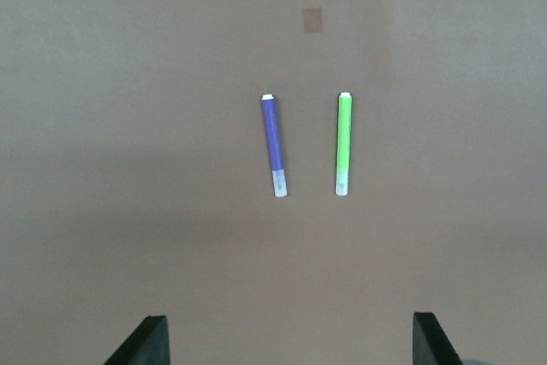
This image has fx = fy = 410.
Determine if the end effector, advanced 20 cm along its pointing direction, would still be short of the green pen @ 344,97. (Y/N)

Y

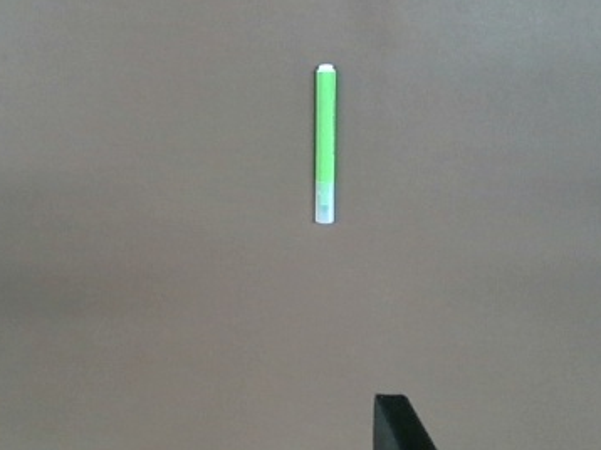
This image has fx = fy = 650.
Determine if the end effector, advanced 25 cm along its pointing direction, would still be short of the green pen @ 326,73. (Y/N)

Y

